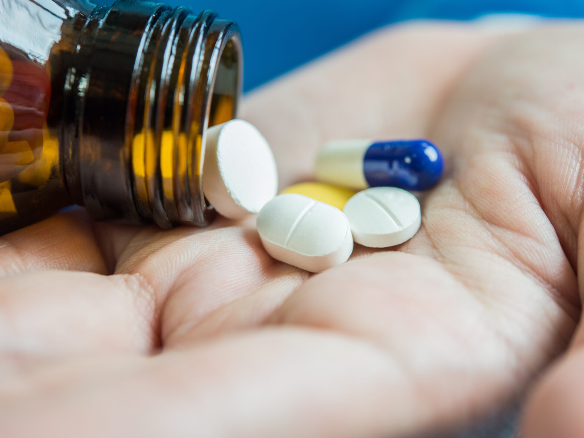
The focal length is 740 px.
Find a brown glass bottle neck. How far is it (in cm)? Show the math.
Location: (147, 109)
Endpoints: (122, 217), (169, 8)
Apparent size = √((169 - 122)² + (217 - 8)²) = 214 px
True size ≈ 2.7 cm
Depth = focal length · true size / apparent size = 740 · 2.7 / 214 = 9.3 cm
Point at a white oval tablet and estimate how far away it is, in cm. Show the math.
Location: (238, 169)
Endpoints: (231, 120), (243, 217)
Apparent size = √((243 - 231)² + (217 - 120)²) = 98 px
True size ≈ 1.3 cm
Depth = focal length · true size / apparent size = 740 · 1.3 / 98 = 9.8 cm
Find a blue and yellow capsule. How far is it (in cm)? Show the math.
Location: (379, 165)
Endpoints: (316, 163), (443, 165)
Apparent size = √((443 - 316)² + (165 - 163)²) = 127 px
True size ≈ 1.9 cm
Depth = focal length · true size / apparent size = 740 · 1.9 / 127 = 11.1 cm
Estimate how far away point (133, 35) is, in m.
0.092
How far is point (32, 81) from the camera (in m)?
0.090
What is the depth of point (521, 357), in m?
0.076
